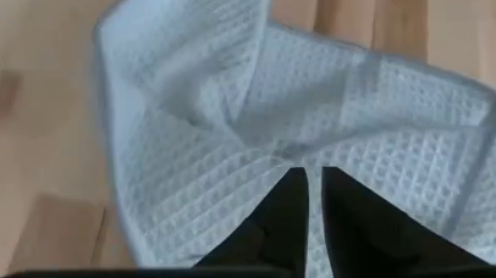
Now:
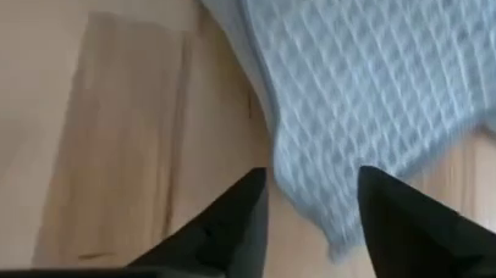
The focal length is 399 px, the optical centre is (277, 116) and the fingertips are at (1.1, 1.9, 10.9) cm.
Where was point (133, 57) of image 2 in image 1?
[63, 227]
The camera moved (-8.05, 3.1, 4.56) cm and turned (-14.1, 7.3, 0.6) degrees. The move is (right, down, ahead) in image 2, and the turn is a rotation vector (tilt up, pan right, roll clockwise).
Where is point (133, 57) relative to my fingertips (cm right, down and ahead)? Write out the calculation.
In image 1: (63, 227)
Lens distortion: small
Without the rotation = (63, 227) rotated by (14.1, -7.3, -0.6) degrees = (3, 133)
Disparity in x = 3 - 133 = -130 px
Pixels from centre = 3 - 277 = -274 px
Depth = (focal length · move right - pixels from centre · move ahead) / disparity = (399 · (-8.05) - (-274) · 4.56) / (-130) = (-3211.95 - (-1249.44)) / (-130) = -1962.51 / (-130) = 15.1 cm
Right of the camera = (x - centre x) · depth / focal length = (133 - 277) · 15.1 / 399 = -5.4 cm
Down from the camera = (y - centre y) · depth / focal length = (57 - 116) · 15.1 / 399 = -2.2 cm
Offset = (right, down, depth) - fingertips = (-5.4, -2.2, 15.1) - (1.1, 1.9, 10.9) = (-6.5, -4.1, 4.2) cm
Would the fingertips close on that exact spot? no
